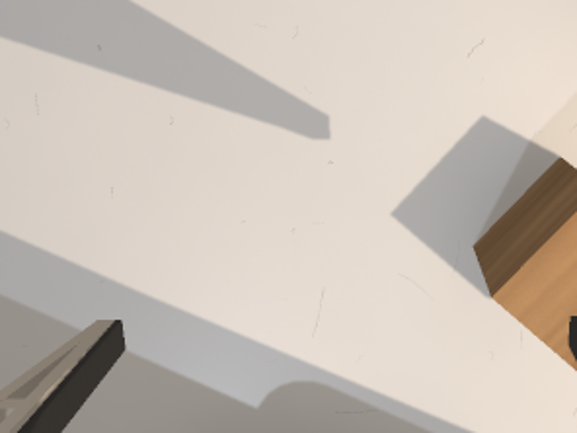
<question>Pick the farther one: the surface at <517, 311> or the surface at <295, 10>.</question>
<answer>the surface at <295, 10></answer>
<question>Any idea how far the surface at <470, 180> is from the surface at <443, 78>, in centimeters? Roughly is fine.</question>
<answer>3 cm</answer>
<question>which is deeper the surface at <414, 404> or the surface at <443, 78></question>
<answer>the surface at <414, 404></answer>
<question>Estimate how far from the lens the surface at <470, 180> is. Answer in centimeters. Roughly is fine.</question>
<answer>20 cm</answer>
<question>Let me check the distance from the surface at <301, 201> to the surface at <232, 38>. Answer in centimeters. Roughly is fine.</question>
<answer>6 cm</answer>
